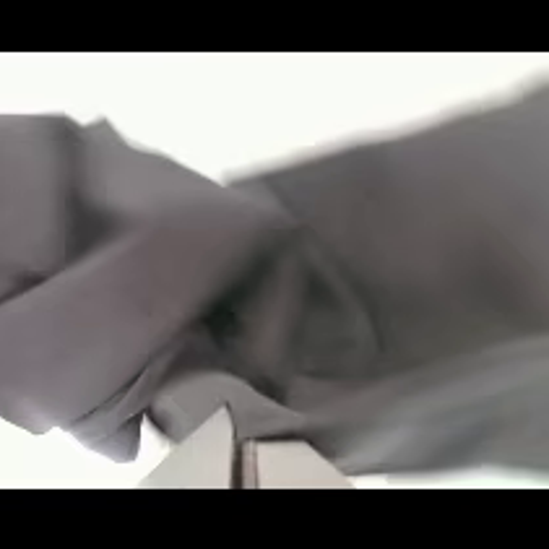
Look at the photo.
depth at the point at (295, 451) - 15.0 cm.
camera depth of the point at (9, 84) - 47.9 cm.
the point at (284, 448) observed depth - 15.1 cm.
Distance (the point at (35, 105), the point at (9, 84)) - 3.9 cm.
